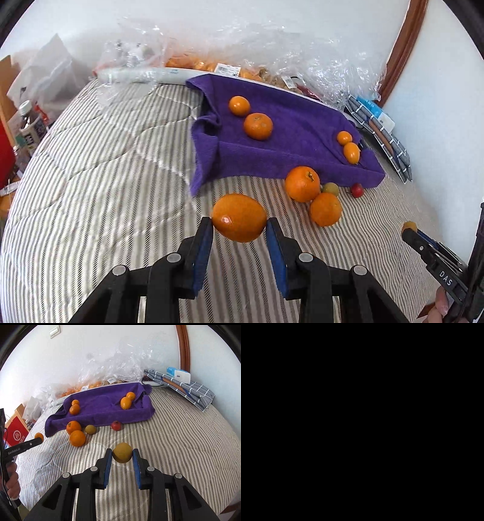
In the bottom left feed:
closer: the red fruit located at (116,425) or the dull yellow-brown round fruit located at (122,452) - the dull yellow-brown round fruit
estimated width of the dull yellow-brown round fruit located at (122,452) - 23 millimeters
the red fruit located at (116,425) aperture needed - 26 millimeters
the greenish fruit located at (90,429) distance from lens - 218 millimeters
